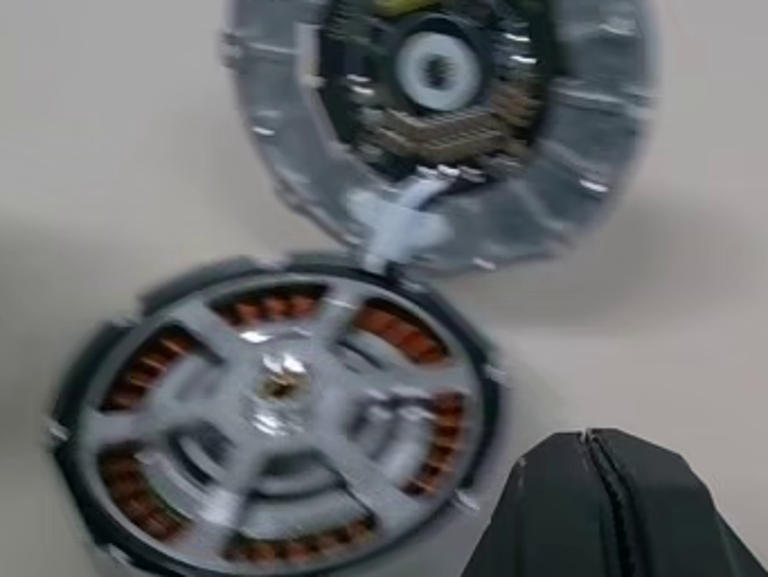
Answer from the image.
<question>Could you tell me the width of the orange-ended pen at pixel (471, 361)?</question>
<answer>Not found</answer>
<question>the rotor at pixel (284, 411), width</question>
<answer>~3.6 inches</answer>
